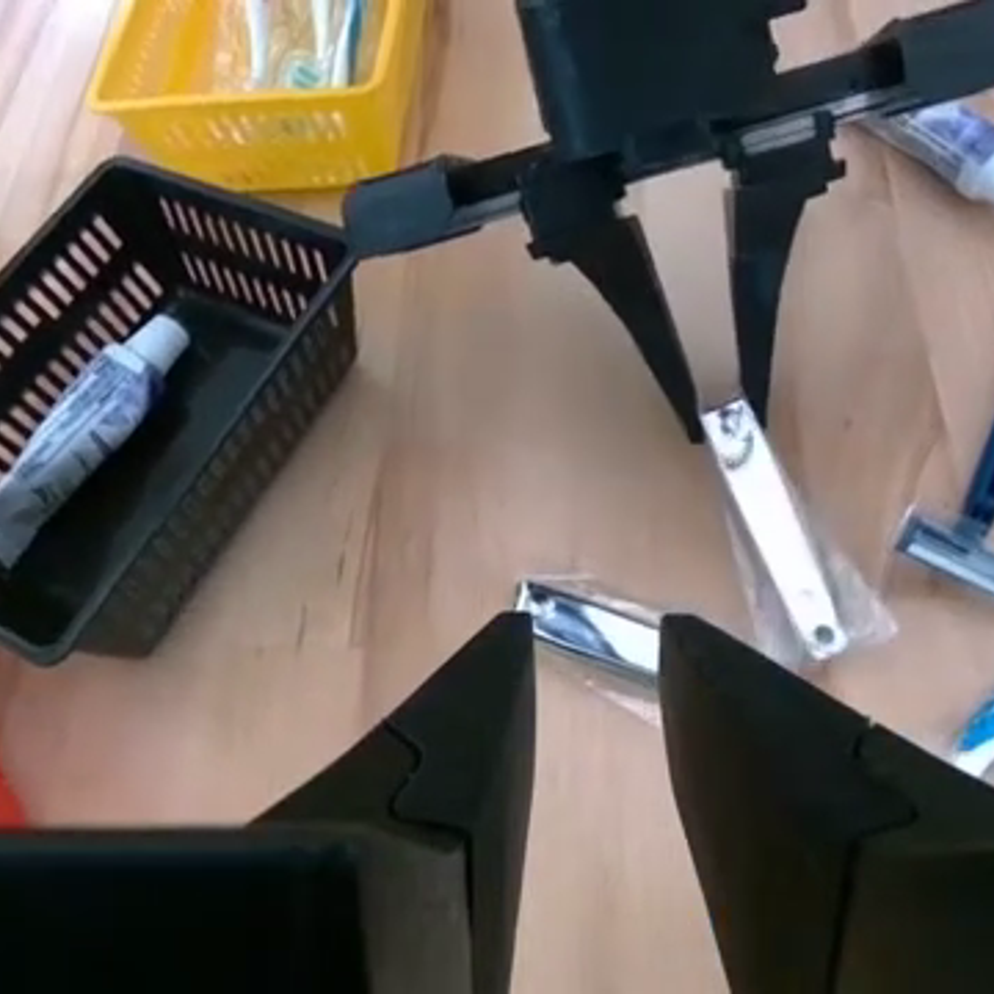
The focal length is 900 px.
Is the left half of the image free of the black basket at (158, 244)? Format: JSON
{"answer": "no"}
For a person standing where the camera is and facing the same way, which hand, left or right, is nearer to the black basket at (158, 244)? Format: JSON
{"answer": "left"}
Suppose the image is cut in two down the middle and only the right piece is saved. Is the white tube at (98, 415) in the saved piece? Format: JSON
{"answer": "no"}
